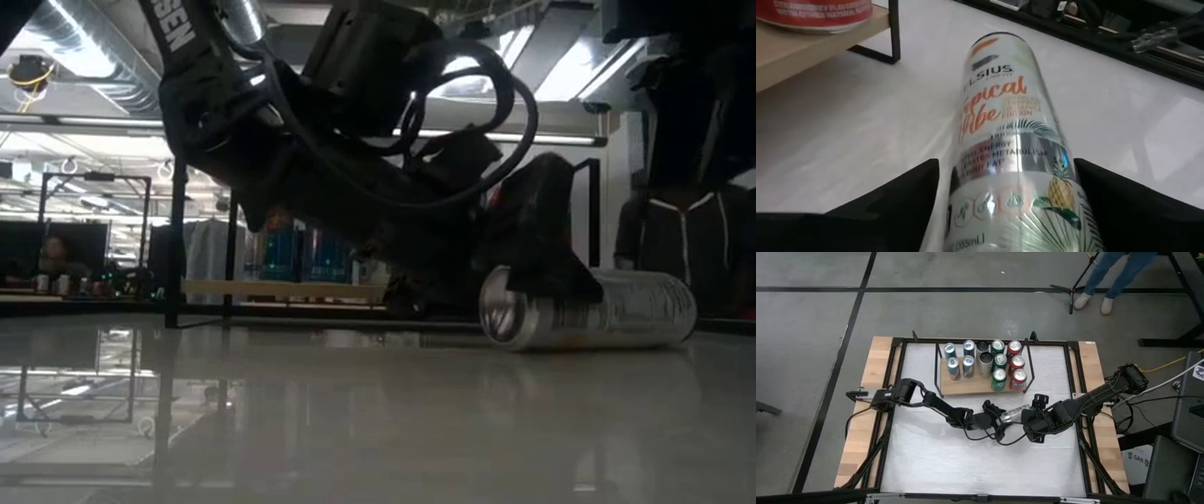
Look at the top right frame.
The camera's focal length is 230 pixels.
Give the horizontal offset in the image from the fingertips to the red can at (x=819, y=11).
left by 9.6 cm

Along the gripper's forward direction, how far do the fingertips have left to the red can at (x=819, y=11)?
3.5 cm

